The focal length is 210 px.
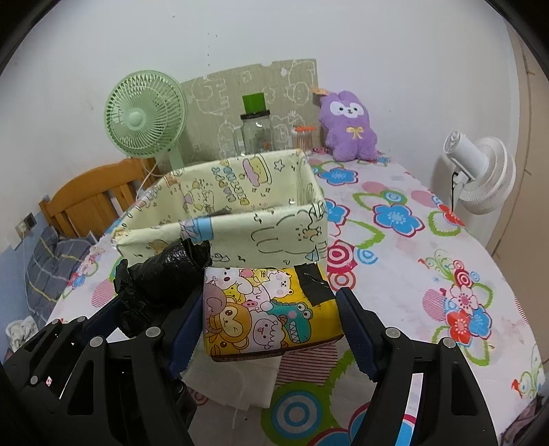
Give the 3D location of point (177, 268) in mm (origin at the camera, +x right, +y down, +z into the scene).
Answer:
(-56, 20, 113)

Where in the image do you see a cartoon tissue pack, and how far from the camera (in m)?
(268,309), 0.102 m

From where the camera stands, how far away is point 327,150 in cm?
55.3

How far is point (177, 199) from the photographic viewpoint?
0.911 feet

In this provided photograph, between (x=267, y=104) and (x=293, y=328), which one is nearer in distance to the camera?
(x=293, y=328)

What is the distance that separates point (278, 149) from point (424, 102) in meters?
0.536

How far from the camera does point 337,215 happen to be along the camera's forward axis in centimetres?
29.3

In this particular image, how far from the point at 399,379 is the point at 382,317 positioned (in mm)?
133

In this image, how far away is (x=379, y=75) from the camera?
43.4 cm

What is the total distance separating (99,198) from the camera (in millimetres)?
650

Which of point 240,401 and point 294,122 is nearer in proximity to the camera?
point 240,401

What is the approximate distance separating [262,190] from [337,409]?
26.1cm

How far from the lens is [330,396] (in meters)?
0.118

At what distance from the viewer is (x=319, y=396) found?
0.120 meters

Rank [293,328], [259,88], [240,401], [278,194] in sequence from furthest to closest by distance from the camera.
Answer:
[259,88] > [278,194] > [240,401] > [293,328]

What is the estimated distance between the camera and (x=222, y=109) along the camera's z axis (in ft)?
1.722

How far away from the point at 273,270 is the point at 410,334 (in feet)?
0.454

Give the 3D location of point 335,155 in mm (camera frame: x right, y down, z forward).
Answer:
(150, -193, 469)
